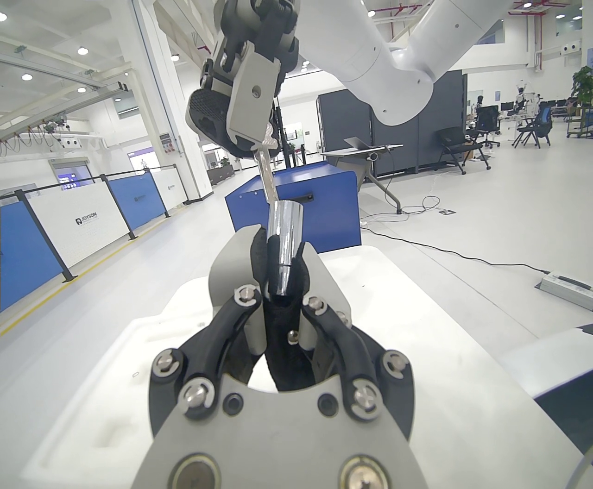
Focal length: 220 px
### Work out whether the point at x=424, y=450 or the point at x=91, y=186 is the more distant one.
point at x=91, y=186

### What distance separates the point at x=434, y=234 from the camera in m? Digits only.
1.90

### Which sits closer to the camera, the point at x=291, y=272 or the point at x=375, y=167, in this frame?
point at x=291, y=272

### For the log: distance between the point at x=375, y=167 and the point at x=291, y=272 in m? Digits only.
4.46

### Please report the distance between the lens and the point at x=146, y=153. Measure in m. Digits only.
5.99

